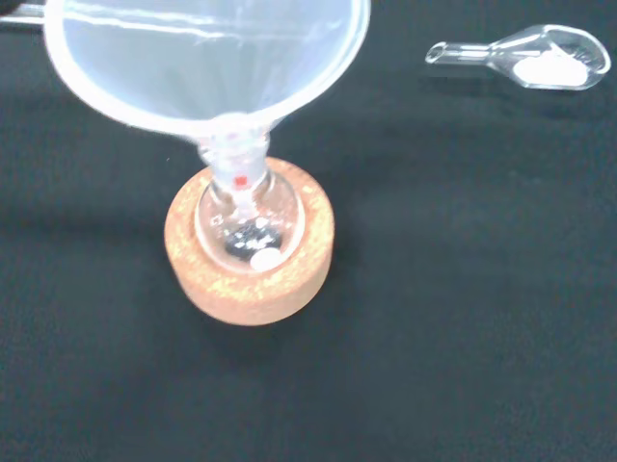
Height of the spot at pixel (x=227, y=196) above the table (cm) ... 6.1
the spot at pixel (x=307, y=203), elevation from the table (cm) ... 3.1
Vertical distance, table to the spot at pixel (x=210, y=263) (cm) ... 3.1
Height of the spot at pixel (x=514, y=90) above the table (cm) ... 0.0
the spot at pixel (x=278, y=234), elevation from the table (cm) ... 3.9
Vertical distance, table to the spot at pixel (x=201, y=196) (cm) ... 3.3
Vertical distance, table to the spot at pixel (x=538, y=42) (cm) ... 1.6
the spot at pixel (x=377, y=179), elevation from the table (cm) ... 0.0
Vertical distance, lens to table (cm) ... 27.0
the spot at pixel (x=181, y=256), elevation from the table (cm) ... 3.0
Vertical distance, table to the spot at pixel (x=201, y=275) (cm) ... 3.0
